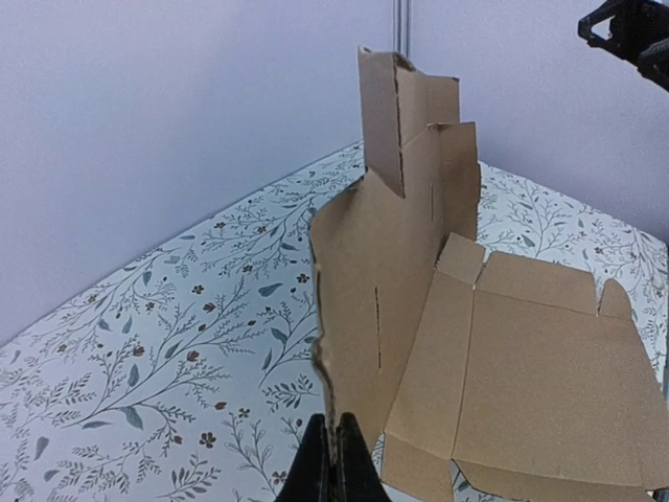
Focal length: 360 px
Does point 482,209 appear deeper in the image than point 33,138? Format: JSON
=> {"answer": true}
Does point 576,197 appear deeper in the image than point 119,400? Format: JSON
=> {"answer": true}
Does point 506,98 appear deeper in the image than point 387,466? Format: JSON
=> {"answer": true}
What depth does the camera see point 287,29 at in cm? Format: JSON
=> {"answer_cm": 53.5}
